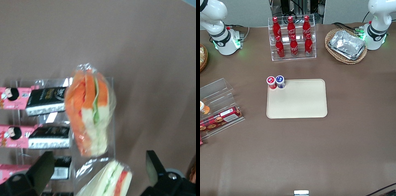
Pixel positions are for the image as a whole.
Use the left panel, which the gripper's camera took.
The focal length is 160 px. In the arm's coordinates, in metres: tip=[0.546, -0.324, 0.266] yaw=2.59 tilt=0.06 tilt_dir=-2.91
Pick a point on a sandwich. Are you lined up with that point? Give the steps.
Sandwich: pixel (110, 180)
Where the gripper would land: (102, 133)
Error right in the image ≈ 0.010 m
Error up in the image ≈ -0.094 m
Image right, in the arm's axes = (cos(yaw), sin(yaw)) = (cos(2.59), sin(2.59)) = (-0.852, 0.524)
Image up, in the arm's axes = (-sin(yaw), cos(yaw)) = (-0.524, -0.852)
Move = error right · image right + error up · image up = 0.010 · (-0.852, 0.524) + (-0.094) · (-0.524, -0.852) = (0.041, 0.085) m
New position = tip + move = (0.546, -0.324) + (0.041, 0.085) = (0.587, -0.239) m
Distance to move = √(0.041² + 0.085²) = 0.094 m
Lined up (within 0.02 m)? 0.094 ≥ 0.02, so no
